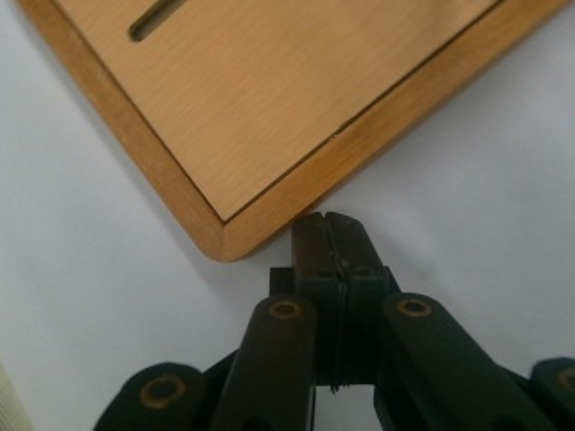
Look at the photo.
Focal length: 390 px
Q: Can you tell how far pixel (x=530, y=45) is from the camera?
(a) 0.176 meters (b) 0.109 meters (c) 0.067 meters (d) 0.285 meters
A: b
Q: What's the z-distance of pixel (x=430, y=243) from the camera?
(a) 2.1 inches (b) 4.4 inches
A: b
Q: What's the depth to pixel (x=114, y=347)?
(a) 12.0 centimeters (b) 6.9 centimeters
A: a
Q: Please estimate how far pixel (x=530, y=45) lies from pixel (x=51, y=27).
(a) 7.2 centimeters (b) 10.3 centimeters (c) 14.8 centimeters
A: c
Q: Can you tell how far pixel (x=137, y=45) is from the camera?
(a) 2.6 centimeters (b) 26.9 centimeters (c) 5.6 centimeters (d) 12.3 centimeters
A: d
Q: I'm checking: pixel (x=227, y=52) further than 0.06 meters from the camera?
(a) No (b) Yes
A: b
